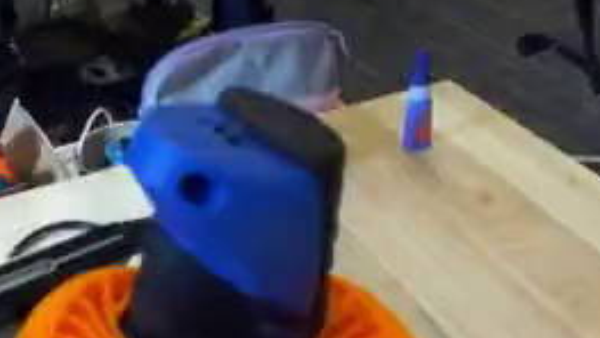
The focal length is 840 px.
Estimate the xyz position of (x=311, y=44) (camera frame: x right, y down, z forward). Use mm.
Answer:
(9, -127, 875)

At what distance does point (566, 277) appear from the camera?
29.93 inches

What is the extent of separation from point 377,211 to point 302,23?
0.697 feet

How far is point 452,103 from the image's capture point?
104.8cm

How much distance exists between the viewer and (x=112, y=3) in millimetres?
3354

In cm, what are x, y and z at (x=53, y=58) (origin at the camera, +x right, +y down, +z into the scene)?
(-82.3, -37.0, 274.4)

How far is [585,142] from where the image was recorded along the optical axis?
279.9 centimetres

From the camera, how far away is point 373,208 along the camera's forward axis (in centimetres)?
85.4

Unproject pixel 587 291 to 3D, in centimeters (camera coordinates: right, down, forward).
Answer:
(24.5, 10.6, 74.4)

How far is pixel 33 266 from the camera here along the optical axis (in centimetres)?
29.7

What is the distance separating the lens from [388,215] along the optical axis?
0.846m

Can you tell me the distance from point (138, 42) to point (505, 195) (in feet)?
7.157

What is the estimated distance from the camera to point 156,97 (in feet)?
2.713

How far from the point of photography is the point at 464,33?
3597 mm
